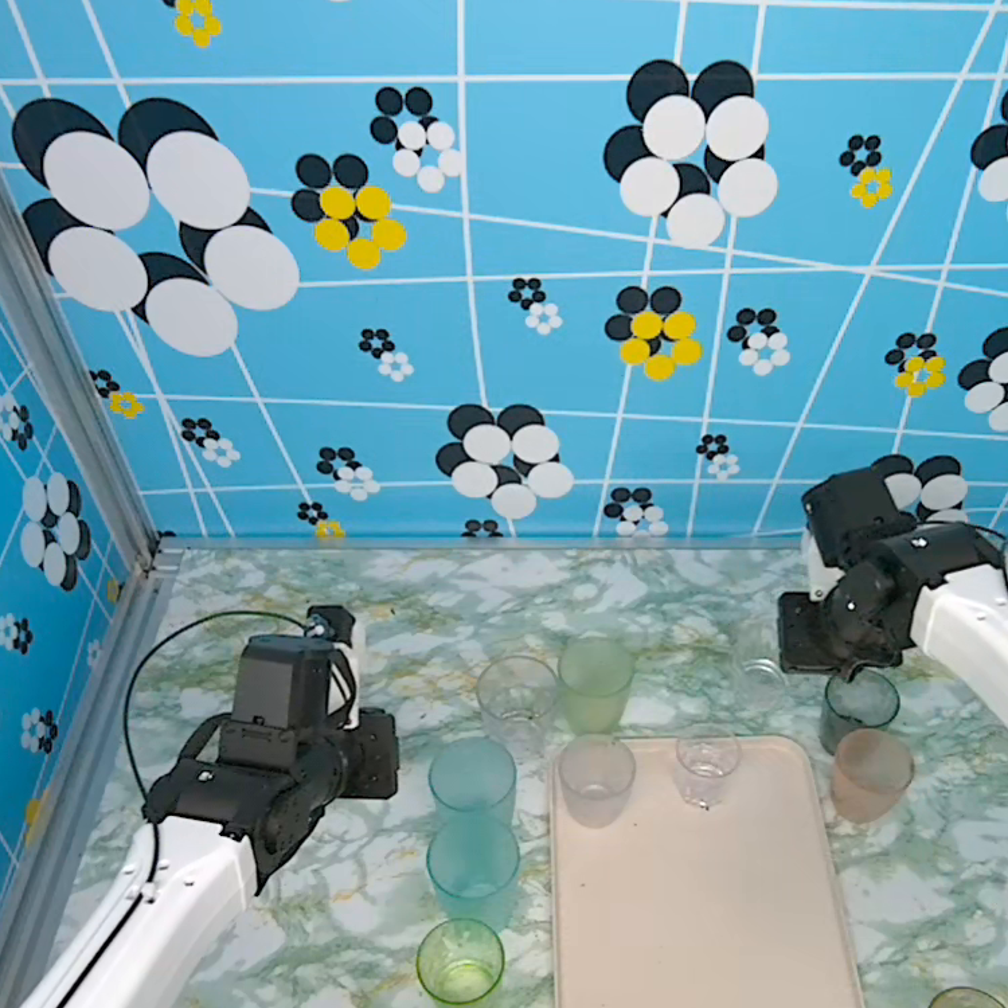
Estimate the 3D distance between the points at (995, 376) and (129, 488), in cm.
101.2
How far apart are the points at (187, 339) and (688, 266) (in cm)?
53.2
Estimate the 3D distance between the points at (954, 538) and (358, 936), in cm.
62.1
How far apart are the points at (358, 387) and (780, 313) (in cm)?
46.2
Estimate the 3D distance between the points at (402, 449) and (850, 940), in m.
0.722
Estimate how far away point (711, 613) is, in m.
1.163
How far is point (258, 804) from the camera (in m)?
0.580
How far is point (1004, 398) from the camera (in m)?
1.112
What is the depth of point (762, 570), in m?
1.203
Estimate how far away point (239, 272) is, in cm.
98.7
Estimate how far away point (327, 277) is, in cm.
100.2
